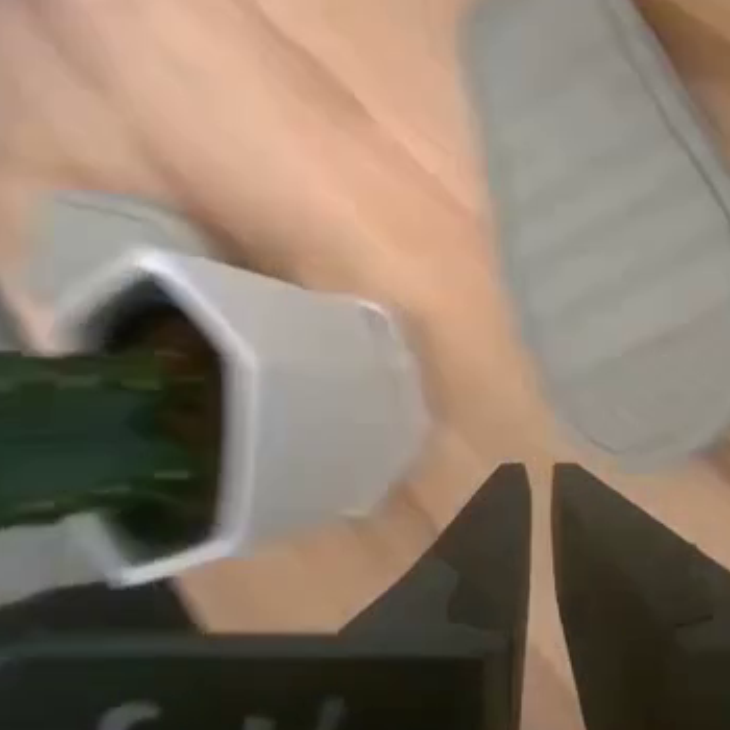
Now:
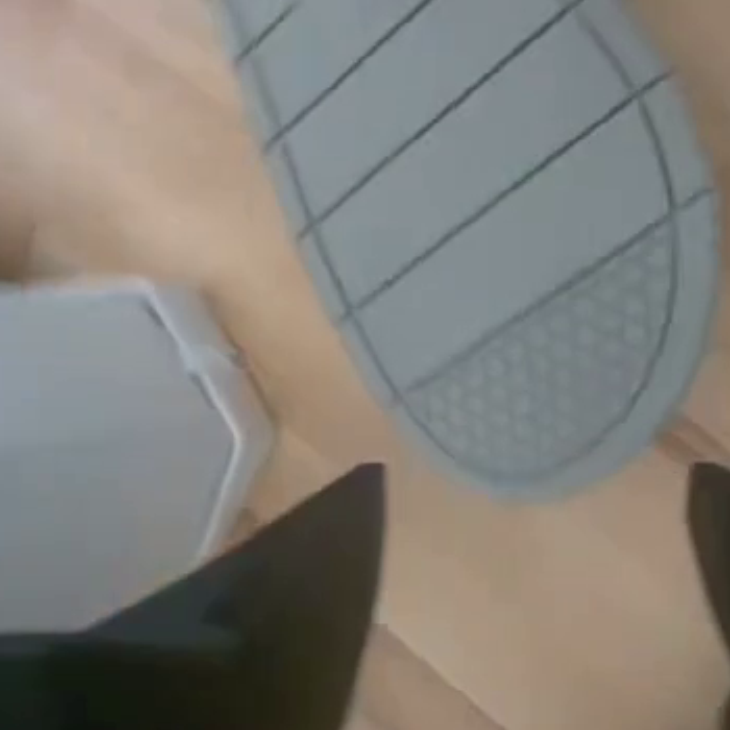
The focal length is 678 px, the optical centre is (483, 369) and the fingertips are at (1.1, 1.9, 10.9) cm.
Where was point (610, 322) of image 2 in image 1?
[693, 361]
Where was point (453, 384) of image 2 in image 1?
[589, 384]
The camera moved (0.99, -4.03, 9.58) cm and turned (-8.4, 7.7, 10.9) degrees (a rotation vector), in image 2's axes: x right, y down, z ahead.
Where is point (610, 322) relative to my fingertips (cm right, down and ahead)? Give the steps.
Same point in image 1: (693, 361)
Lens distortion: small
Corrected for the turn = (693, 361) rotated by (8.4, -7.7, -10.9) degrees = (585, 232)
Shift in y = 232 - 322 = -90 px
Pixels from centre = 232 - 369 = -137 px
Depth = (focal length · move down - pixels from centre · move ahead) / shift = (678 · (-4.03) - (-137) · 9.58) / (-90) = (-2732.34 - (-1312.46)) / (-90) = -1419.88 / (-90) = 15.8 cm
Right of the camera = (x - centre x) · depth / focal length = (610 - 483) · 15.8 / 678 = 3.0 cm
Down from the camera = (y - centre y) · depth / focal length = (322 - 369) · 15.8 / 678 = -1.1 cm
From the fingertips = (right, down, depth) - fingertips = (3.0, -1.1, 15.8) - (1.1, 1.9, 10.9) = (1.9, -3.0, 4.9) cm
Would closing now pinch that exact spot? no
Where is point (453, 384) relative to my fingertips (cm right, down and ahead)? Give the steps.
Same point in image 1: (589, 384)
Lens distortion: small
Corrected for the turn = (589, 384) rotated by (8.4, -7.7, -10.9) degrees = (489, 273)
Shift in y = 273 - 384 = -111 px
Pixels from centre = 273 - 369 = -96 px
Depth = (focal length · move down - pixels from centre · move ahead) / shift = (678 · (-4.03) - (-96) · 9.58) / (-111) = (-2732.34 - (-919.68)) / (-111) = -1812.66 / (-111) = 16.3 cm
Right of the camera = (x - centre x) · depth / focal length = (453 - 483) · 16.3 / 678 = -0.7 cm
Down from the camera = (y - centre y) · depth / focal length = (384 - 369) · 16.3 / 678 = 0.4 cm
From the fingertips = (right, down, depth) - fingertips = (-0.7, 0.4, 16.3) - (1.1, 1.9, 10.9) = (-1.8, -1.5, 5.4) cm
Would closing now pinch that exact spot? no
